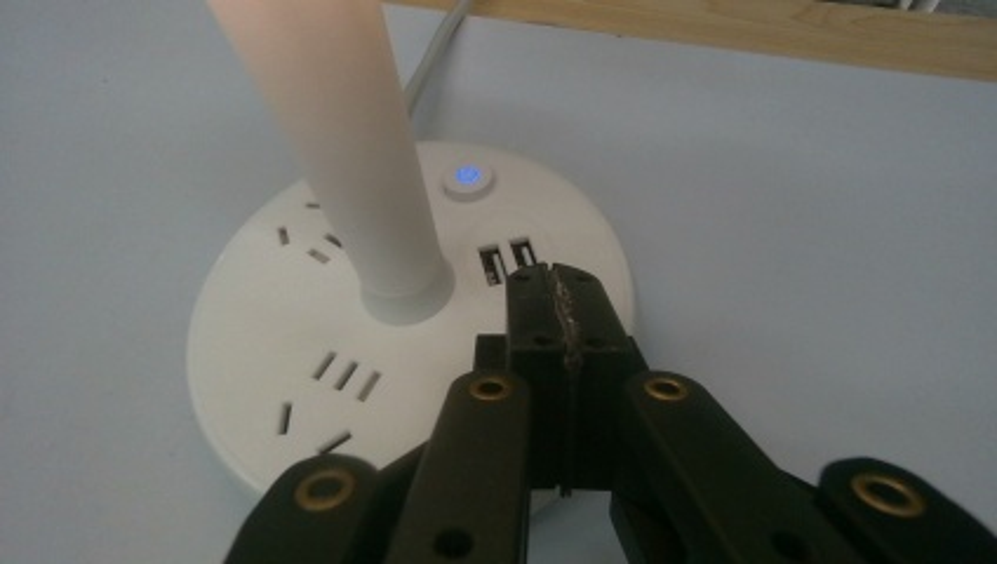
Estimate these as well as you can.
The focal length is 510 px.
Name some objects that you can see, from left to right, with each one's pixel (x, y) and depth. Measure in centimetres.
white round desk lamp: [342, 316]; 12.8 cm
white power cable: [447, 27]; 25.8 cm

